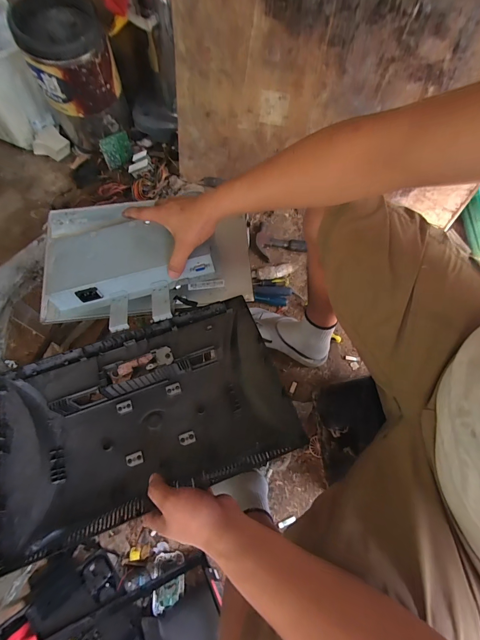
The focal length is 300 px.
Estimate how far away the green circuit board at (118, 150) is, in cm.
105.8
